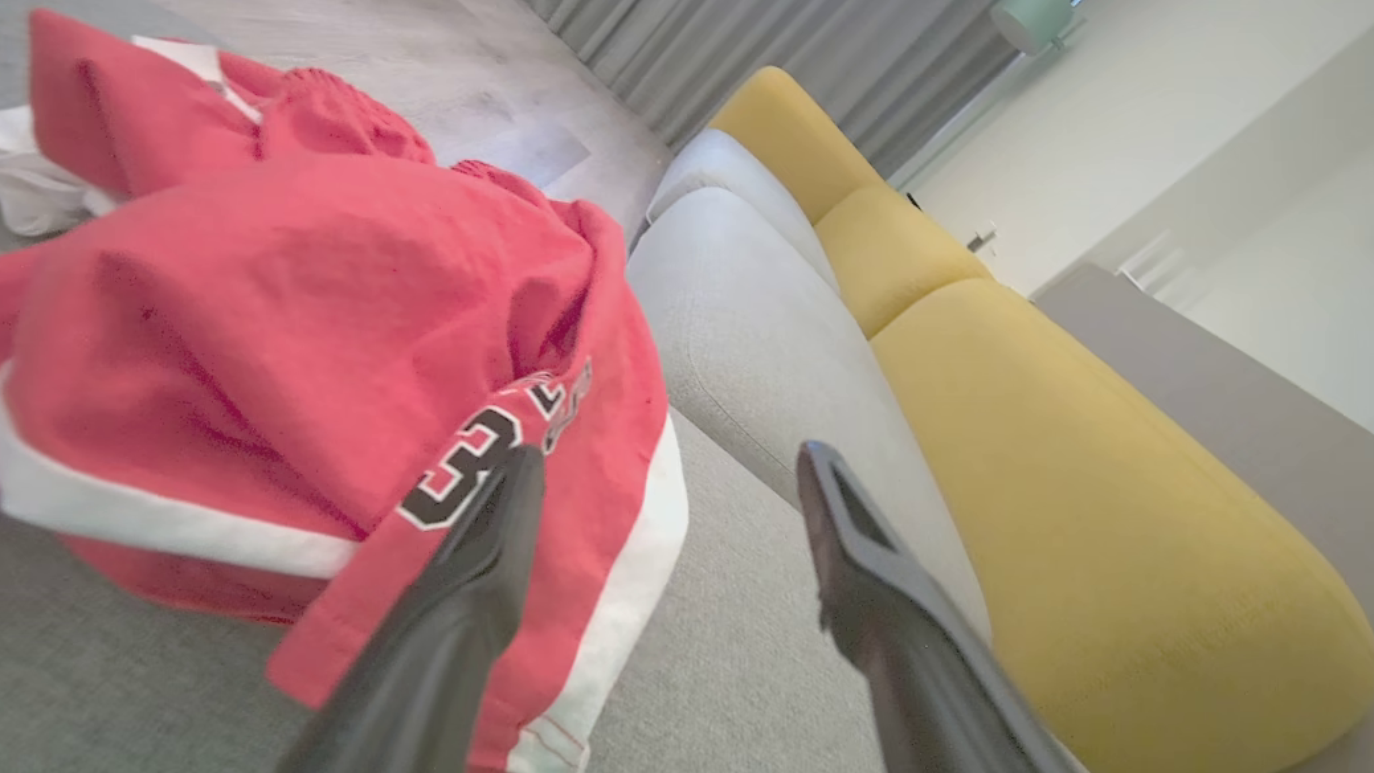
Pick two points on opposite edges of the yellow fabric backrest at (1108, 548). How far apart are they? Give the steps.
Real span ≈ 112.1 cm
Opposite edges: (908, 310), (1290, 765)
Apparent span = √((1290 - 908)² + (765 - 310)²) = 594 px
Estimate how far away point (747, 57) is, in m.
3.291
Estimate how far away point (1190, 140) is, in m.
1.728
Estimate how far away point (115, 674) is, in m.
0.134
